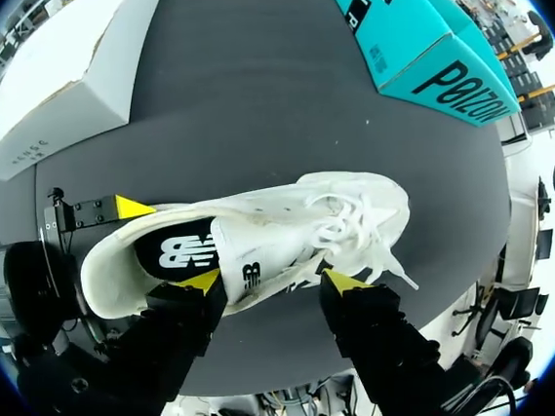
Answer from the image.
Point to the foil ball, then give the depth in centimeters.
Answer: not found
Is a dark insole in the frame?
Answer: yes
